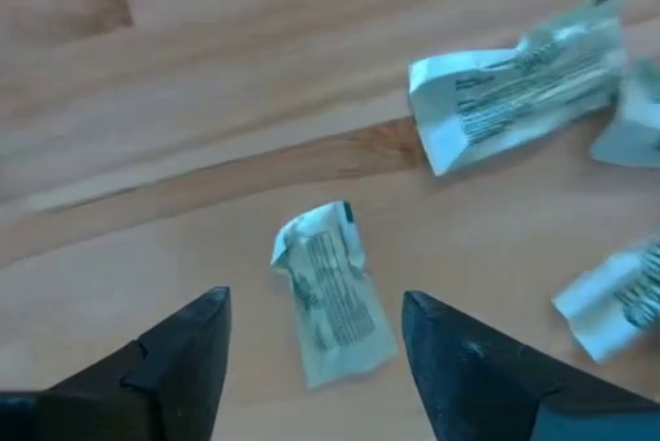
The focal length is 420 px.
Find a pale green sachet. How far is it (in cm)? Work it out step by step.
Pixel: (648, 138)
Edges: (643, 60), (643, 165)
Size in pixels = 165 - 60 = 105 px
Physical size ~ 3.0 cm
Distance = focal length * physical size / size in pixels = 420 * 3.0 / 105 = 12.0 cm
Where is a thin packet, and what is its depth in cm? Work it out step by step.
Pixel: (346, 333)
Edges: (295, 303), (371, 280)
Size in pixels = sqrt((371 - 295)**2 + (303 - 280)**2) = 79 px
Physical size ~ 2.7 cm
Distance = focal length * physical size / size in pixels = 420 * 2.7 / 79 = 14.4 cm
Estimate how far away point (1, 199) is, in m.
0.136
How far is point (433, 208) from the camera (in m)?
0.135
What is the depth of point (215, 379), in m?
0.091
